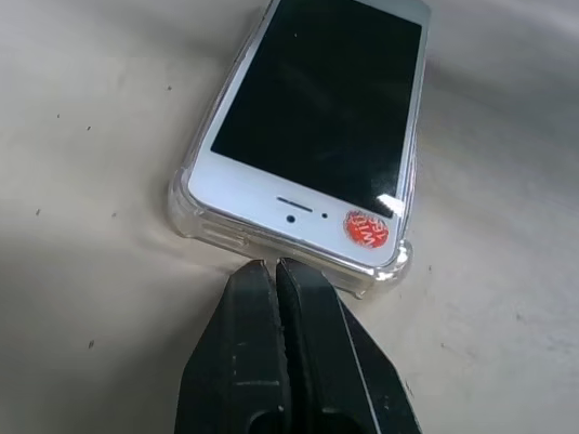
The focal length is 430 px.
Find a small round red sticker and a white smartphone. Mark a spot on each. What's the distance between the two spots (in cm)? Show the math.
Small round red sticker: at (368, 231), depth ≈ 10.5 cm
White smartphone: at (305, 153), depth ≈ 11.4 cm
Gap in the image plane ≈ 2.5 cm
Depth gap = 11.4 - 10.5 = 0.9 cm
Straight-line distance = sqrt(gap in the image plane^2 + depth gap^2) = sqrt(2.5^2 + 0.9^2) = 2.7 cm
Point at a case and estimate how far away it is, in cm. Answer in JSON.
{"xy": [197, 221], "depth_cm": 10.2}
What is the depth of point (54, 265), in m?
0.096
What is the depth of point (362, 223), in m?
0.106
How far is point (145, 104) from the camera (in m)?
0.126
